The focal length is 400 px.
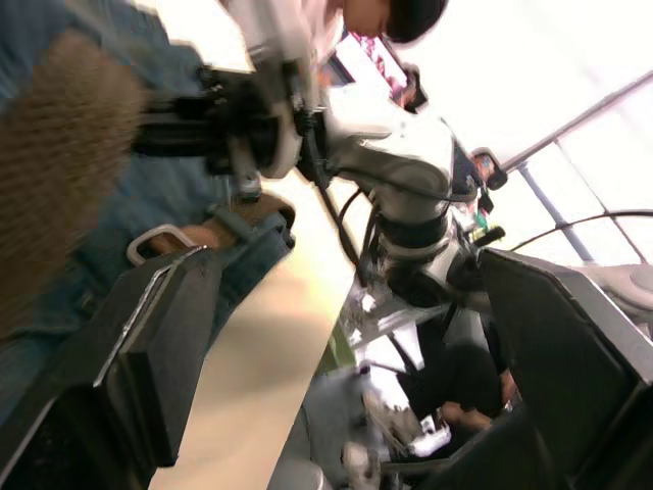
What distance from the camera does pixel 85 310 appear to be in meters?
0.23

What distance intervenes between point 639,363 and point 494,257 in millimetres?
46

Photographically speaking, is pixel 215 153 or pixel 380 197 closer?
pixel 215 153

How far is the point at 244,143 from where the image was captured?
0.783ft

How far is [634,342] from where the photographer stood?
2.37 inches

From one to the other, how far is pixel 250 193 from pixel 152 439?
234 mm

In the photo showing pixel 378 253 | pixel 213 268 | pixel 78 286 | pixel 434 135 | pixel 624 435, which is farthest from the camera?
pixel 378 253

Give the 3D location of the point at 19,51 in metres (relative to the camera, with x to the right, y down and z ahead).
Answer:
(-0.221, -0.140, 0.291)

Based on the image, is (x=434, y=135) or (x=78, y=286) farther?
(x=434, y=135)

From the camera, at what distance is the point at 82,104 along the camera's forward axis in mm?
126

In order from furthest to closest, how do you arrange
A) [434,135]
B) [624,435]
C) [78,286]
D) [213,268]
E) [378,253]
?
[378,253]
[434,135]
[78,286]
[213,268]
[624,435]

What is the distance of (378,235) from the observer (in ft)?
1.21

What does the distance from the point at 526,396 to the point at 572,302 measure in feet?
0.08

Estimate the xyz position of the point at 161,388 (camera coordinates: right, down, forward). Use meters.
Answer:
(-0.026, 0.023, 0.063)

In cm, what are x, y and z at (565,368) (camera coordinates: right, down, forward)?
(4.2, 2.1, 6.8)

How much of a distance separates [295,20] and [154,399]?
0.17 m

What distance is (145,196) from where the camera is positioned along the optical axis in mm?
320

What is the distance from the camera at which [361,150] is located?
27.1 centimetres

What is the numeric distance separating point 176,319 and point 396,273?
1.104 feet

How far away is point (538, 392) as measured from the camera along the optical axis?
7.7cm

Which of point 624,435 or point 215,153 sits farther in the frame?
point 215,153

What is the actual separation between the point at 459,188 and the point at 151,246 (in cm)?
23.5

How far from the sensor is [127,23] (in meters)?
0.44
